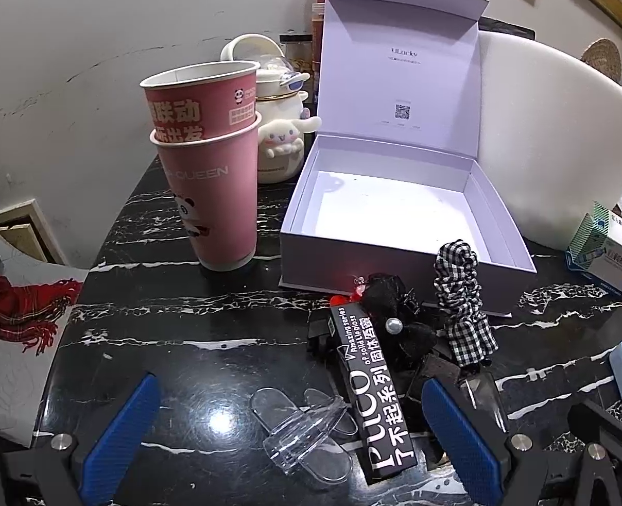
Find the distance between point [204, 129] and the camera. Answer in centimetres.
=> 18.7 centimetres, roughly.
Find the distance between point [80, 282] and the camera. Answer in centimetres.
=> 62.4 centimetres, roughly.
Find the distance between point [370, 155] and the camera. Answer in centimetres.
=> 40.9 centimetres, roughly.
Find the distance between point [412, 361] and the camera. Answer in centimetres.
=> 20.6 centimetres, roughly.
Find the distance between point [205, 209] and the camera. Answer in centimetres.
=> 23.3 centimetres, roughly.
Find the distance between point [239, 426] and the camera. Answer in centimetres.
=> 18.1 centimetres, roughly.
